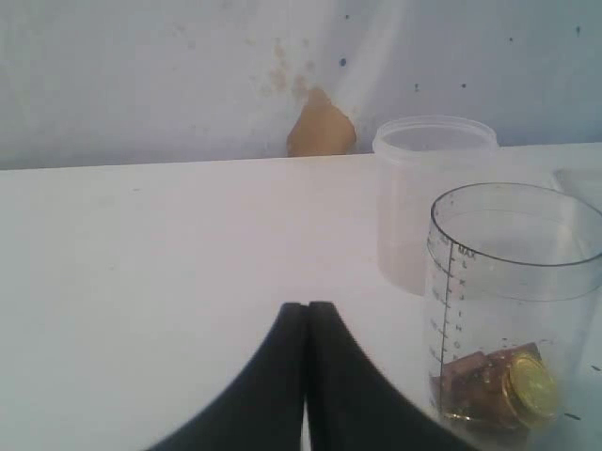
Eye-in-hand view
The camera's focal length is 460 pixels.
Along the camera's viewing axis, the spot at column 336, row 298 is thirty-eight centimetres out.
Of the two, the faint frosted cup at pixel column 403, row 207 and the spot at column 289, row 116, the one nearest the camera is the faint frosted cup at pixel column 403, row 207.
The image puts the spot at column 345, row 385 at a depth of eight centimetres.
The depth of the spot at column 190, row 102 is sixty-five centimetres.
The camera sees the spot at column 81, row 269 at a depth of forty-three centimetres.
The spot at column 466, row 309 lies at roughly twenty-two centimetres from the camera.
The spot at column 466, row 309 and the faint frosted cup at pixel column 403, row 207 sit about fourteen centimetres from each other.
